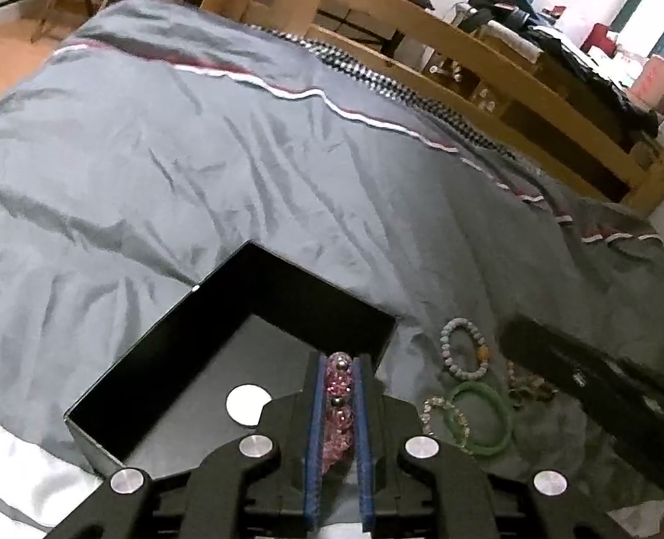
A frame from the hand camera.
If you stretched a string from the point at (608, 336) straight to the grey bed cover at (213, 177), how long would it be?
About 22.4 inches
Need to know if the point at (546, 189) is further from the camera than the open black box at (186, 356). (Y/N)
Y
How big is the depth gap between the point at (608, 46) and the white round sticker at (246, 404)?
About 42.0 inches
